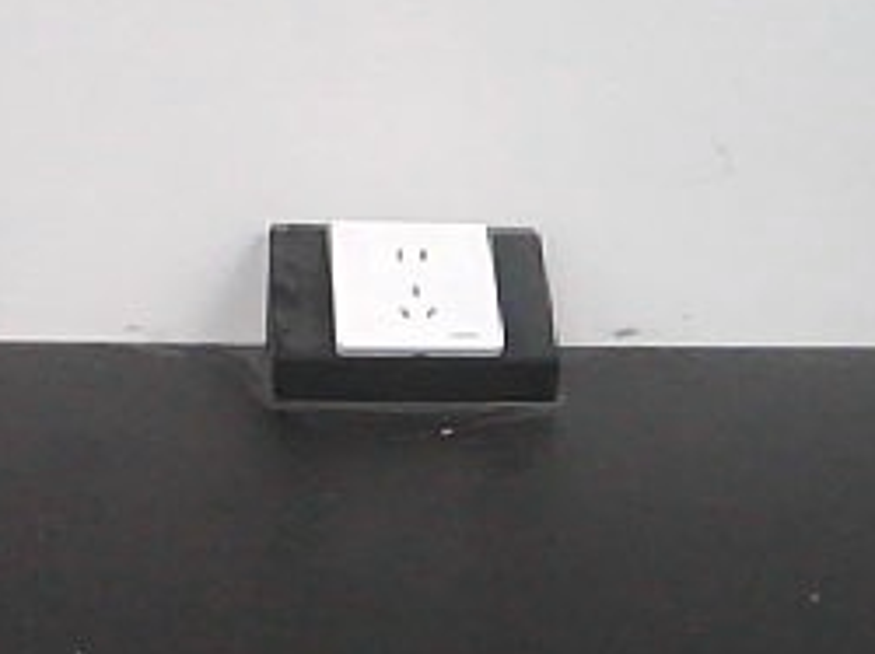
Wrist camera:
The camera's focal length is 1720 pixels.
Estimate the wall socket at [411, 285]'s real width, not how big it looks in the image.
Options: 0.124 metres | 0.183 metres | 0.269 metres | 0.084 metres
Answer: 0.084 metres
